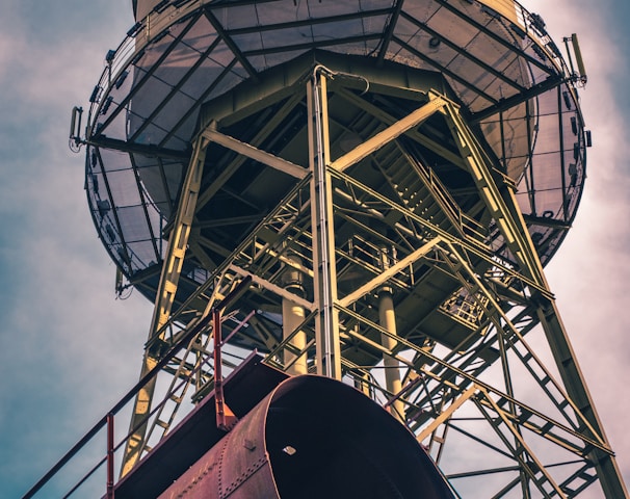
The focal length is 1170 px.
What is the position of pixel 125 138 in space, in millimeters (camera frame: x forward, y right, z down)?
(29234, -4746, -2770)

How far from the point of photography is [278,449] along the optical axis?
15.5m

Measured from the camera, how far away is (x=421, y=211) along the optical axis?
92.2ft

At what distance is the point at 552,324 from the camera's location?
25.7 m

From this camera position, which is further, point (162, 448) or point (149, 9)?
point (149, 9)

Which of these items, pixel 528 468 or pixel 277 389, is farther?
pixel 528 468

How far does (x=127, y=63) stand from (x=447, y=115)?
25.3 ft

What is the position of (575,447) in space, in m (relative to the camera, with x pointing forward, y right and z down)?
(23.58, 5.25, 4.00)

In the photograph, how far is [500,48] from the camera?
27859mm

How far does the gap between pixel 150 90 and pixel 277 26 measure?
3.78 metres

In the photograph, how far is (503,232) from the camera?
2706 centimetres

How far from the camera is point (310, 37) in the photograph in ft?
89.7

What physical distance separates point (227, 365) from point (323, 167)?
812 centimetres

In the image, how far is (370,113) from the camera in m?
28.0

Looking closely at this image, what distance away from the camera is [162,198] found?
31047 millimetres

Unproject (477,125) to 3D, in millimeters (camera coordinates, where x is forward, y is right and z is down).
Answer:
(29172, 4061, -3101)

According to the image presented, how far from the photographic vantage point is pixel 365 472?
50.4 feet

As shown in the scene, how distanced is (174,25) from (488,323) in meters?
9.92

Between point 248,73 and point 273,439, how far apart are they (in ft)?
45.7

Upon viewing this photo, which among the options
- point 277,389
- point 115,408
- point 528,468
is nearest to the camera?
point 277,389

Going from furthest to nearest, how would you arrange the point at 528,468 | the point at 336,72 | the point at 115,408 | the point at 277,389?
the point at 336,72
the point at 528,468
the point at 115,408
the point at 277,389

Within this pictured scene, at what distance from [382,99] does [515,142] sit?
418 cm
